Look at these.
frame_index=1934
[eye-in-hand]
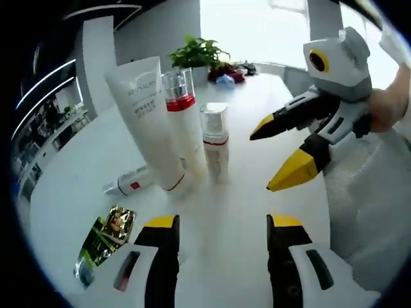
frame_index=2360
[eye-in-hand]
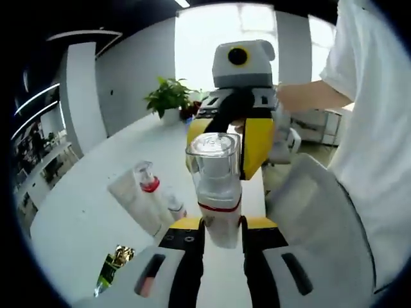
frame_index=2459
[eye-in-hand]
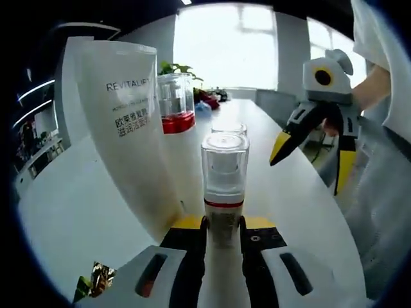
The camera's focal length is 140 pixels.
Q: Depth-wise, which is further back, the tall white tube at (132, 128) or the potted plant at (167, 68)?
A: the potted plant
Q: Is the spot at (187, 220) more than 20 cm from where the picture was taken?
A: no
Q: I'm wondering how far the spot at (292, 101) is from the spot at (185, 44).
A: 190.5 cm
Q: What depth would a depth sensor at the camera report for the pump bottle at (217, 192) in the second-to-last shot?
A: 7.9 cm
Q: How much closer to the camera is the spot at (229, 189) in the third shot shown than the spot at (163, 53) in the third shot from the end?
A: 170.5 cm
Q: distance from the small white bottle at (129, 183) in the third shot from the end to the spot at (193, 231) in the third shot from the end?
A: 13.1 cm
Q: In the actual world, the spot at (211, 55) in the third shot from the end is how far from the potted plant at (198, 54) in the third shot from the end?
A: 9.9 cm
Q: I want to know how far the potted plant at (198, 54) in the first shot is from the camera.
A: 64.1 cm
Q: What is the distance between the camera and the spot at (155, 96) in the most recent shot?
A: 7.3 cm
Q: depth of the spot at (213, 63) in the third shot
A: 178.3 cm
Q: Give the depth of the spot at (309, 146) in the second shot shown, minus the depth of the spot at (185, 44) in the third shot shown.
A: 45.6 cm
